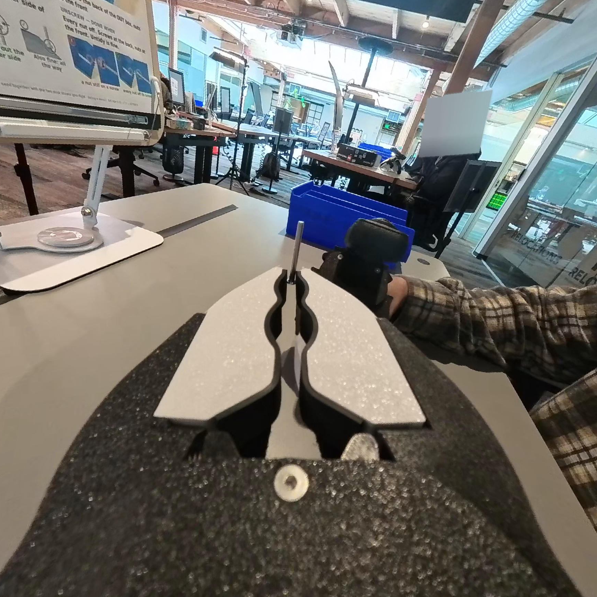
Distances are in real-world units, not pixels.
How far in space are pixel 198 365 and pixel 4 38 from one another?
37.4 centimetres

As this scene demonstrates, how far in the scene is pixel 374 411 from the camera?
6.7cm

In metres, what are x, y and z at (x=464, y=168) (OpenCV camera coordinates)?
(0.948, -0.747, 1.592)

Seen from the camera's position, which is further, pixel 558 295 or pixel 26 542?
pixel 558 295

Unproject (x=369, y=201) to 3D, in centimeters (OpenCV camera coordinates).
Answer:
(19.4, -26.9, 76.5)

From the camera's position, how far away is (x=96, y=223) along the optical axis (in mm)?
446

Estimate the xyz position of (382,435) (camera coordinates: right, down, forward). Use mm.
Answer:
(18, 30, 63)

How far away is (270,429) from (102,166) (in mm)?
439

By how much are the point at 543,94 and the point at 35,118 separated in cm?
574.0

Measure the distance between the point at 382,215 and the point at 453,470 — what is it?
2.558 feet

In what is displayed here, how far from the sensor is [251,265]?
0.482m

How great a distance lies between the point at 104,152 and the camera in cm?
38.8

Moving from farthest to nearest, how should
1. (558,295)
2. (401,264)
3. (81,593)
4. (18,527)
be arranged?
(401,264)
(558,295)
(18,527)
(81,593)

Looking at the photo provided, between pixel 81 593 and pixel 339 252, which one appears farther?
pixel 339 252

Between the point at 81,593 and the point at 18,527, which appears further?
the point at 18,527

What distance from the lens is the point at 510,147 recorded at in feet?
13.803

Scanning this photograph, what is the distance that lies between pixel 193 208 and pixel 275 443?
1.891ft

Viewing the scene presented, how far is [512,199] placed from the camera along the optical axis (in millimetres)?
3583

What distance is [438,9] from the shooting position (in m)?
3.142

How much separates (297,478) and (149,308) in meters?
0.326

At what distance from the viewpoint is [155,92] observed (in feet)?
1.337

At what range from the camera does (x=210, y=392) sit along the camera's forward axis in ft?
0.226

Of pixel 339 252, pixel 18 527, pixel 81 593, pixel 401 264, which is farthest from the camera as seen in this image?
pixel 401 264
